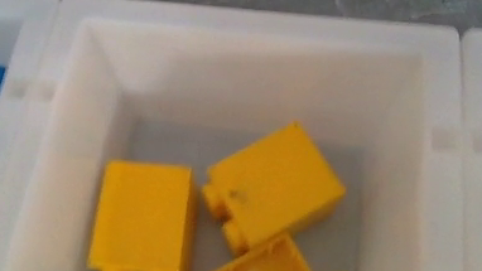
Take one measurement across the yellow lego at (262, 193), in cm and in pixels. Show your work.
Actual size ≈ 4.6 cm
Edges: (218, 218), (325, 160)
Size in the image = sqrt((325 - 218)^2 + (218 - 160)^2) = 122 px
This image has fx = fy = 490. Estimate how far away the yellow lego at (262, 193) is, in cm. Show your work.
Distance from the camera = focal length * actual size / size in the image = 490 * 4.6 / 122 = 18.5 cm
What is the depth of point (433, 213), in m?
0.121
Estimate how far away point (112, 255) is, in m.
0.168
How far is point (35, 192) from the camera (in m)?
0.136
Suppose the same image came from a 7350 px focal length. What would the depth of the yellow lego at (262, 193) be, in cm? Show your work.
Distance from the camera = focal length * actual size / size in the image = 7350 * 4.6 / 122 = 277.1 cm
